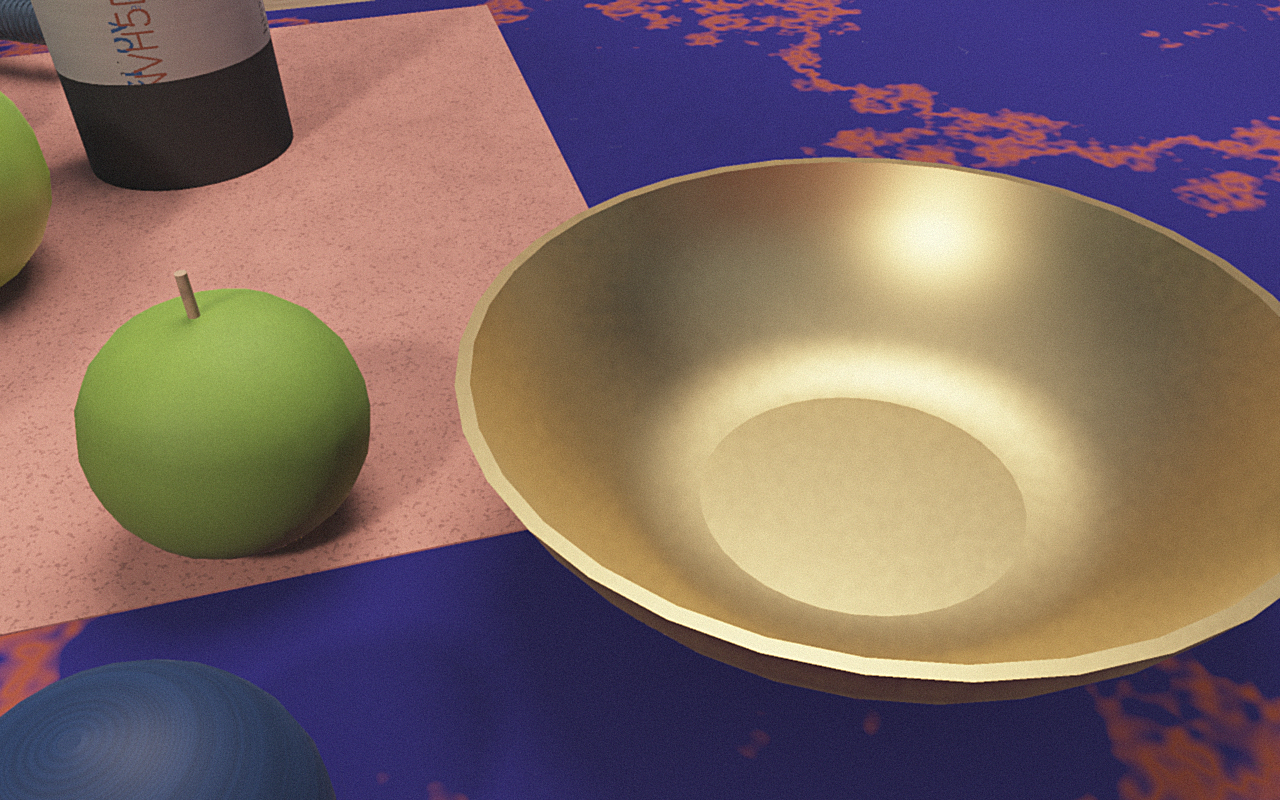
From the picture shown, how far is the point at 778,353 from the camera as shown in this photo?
0.29 meters

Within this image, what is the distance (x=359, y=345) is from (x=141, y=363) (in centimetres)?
10.0

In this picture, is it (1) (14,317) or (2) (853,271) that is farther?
(1) (14,317)

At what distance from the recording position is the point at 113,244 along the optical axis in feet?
1.20

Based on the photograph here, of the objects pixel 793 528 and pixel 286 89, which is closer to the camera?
pixel 793 528

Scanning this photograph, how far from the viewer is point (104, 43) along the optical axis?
0.36 metres

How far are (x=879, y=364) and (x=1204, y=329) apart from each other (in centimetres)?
7.7

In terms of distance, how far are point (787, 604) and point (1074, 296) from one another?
0.373ft

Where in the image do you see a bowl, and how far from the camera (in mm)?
[888, 425], 270 mm

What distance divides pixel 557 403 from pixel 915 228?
0.11 m

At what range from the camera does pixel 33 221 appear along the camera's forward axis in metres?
0.32

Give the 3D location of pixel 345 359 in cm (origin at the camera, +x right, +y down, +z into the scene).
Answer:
(-6.4, -0.9, 23.6)

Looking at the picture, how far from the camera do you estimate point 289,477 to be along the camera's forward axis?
21.9 centimetres

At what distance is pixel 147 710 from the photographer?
0.478ft

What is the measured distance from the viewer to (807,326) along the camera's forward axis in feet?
0.96

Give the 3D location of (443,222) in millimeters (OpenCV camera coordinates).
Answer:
(-67, -61, 371)

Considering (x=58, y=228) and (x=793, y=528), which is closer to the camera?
(x=793, y=528)

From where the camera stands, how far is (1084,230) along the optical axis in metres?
0.27
